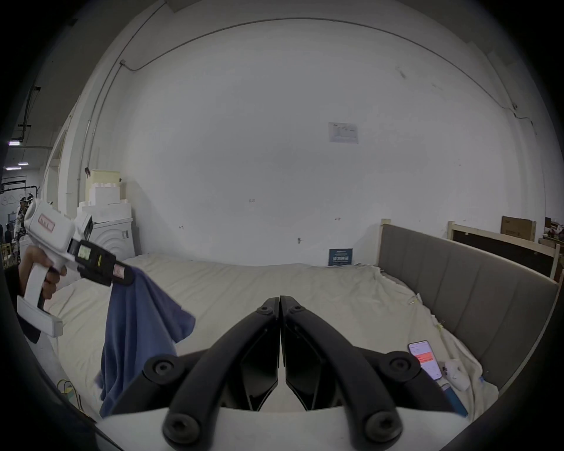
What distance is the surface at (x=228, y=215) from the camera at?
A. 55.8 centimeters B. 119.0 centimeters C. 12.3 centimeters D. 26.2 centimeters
B
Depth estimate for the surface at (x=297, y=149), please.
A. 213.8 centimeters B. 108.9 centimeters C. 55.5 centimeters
B
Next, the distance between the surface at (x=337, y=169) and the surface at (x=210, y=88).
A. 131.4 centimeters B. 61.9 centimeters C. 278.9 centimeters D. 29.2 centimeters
A
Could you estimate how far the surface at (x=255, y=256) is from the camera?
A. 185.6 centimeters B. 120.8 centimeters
B
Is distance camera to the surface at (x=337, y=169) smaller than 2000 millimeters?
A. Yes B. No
A
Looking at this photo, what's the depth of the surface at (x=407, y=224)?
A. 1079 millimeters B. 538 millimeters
A
